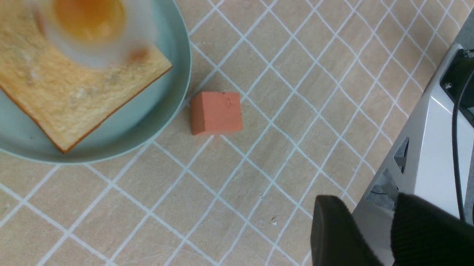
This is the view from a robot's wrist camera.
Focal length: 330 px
Is the salmon cube @ (216, 112) too wide for the fingers, given they open to 100 mm? Return JSON. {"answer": false}
What should the robot do to move the salmon cube @ (216, 112) to where the mint plate @ (177, 92) is? Give the distances along the camera's left/right, up/down and forward/back. (Unit: millimeters) Count right and down and forward as positive. Return JSON. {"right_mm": -35, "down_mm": -18, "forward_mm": 6}
